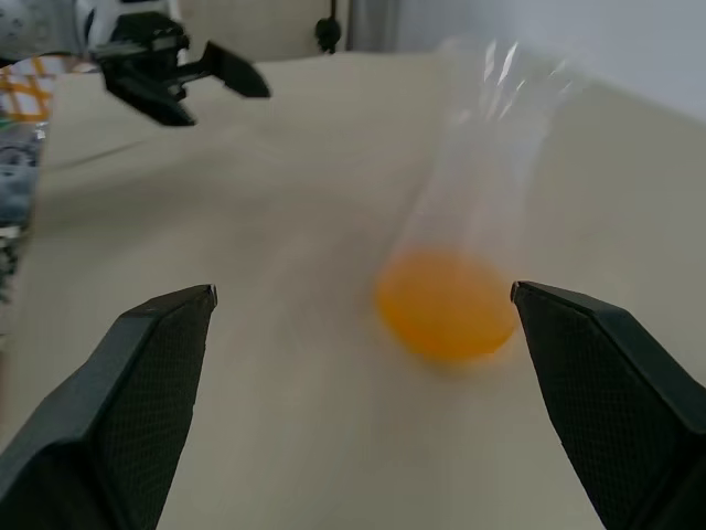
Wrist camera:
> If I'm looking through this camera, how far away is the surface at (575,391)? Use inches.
about 3.0 inches
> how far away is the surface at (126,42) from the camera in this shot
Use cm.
about 28.7 centimeters
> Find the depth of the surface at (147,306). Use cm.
about 7.9 centimeters
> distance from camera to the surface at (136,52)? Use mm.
about 287 millimeters
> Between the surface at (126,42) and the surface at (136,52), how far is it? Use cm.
about 1.0 centimeters
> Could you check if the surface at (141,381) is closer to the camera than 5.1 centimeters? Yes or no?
no
